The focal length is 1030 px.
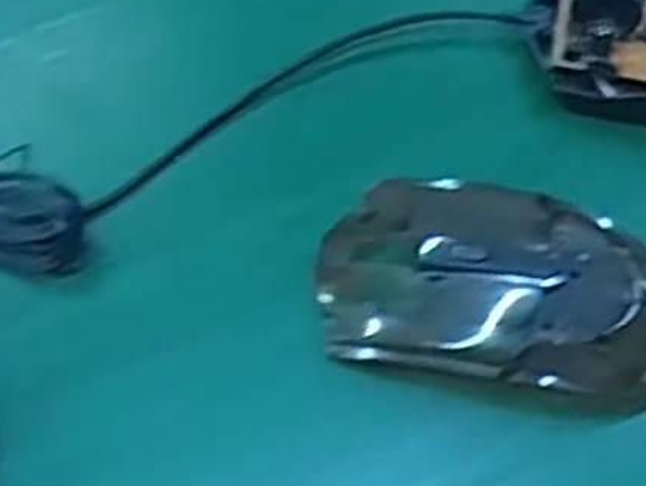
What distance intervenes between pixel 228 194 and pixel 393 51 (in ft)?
0.249

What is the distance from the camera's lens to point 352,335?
0.297 m

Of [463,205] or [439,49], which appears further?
[439,49]

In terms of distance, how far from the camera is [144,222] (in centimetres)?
33.2

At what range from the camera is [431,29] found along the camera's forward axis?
353 millimetres

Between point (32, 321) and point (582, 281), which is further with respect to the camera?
point (32, 321)

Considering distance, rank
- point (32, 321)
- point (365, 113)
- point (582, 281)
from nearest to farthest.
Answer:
1. point (582, 281)
2. point (32, 321)
3. point (365, 113)

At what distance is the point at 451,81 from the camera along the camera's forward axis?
1.132ft

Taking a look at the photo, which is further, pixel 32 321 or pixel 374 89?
pixel 374 89

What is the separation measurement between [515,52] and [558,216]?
7.3 centimetres

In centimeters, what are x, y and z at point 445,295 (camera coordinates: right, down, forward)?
(3.5, 1.5, 29.4)

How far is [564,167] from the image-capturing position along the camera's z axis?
0.331 m

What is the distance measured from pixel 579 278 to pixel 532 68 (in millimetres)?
88

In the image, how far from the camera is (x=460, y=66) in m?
0.346

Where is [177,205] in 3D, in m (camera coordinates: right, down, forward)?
(-0.046, -0.012, 0.334)

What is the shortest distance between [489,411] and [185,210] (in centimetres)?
11.6

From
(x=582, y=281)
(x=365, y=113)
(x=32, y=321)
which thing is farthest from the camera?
(x=365, y=113)

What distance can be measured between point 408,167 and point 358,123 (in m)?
0.023

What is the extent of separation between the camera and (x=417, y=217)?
0.307 meters

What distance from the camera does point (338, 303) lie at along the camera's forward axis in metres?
0.302

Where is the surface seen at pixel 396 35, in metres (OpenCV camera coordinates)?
(0.025, -0.071, 0.355)

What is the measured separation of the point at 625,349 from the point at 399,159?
10.0cm

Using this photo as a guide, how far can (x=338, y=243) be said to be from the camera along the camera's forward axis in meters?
0.312
